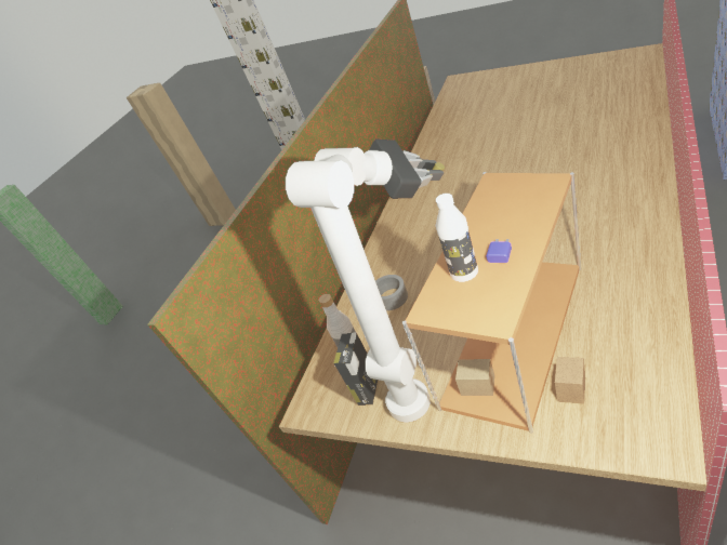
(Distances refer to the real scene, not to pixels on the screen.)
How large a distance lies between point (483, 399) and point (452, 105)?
1.521 metres

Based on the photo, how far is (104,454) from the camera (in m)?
2.343

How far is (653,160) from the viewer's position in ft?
5.336

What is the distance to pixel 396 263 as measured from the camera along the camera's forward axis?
1665 millimetres

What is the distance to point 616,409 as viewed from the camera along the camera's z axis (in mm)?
1090

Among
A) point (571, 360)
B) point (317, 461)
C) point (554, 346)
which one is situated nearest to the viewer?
point (571, 360)

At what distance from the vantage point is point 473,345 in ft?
4.314

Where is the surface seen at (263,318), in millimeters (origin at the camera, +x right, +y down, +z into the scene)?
(-270, 125, 1478)

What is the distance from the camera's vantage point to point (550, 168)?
176.9 centimetres

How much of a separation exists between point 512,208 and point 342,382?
2.000ft

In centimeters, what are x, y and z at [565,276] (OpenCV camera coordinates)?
(52.9, 1.0, 138.0)

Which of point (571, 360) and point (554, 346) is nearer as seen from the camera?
point (571, 360)

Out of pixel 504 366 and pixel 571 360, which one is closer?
pixel 571 360

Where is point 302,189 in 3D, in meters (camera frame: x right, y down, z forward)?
(-0.098, -0.134, 0.879)

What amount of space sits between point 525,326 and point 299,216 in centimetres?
73.9

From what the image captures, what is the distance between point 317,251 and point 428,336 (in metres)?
0.510

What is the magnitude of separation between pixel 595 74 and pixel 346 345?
164.9 cm

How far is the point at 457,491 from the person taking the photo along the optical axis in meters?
1.713

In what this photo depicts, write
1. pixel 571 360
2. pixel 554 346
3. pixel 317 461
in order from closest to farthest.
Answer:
pixel 571 360 < pixel 554 346 < pixel 317 461

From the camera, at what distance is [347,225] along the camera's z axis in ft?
3.059

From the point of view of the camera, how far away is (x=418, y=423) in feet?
4.018

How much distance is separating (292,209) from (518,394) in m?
0.834
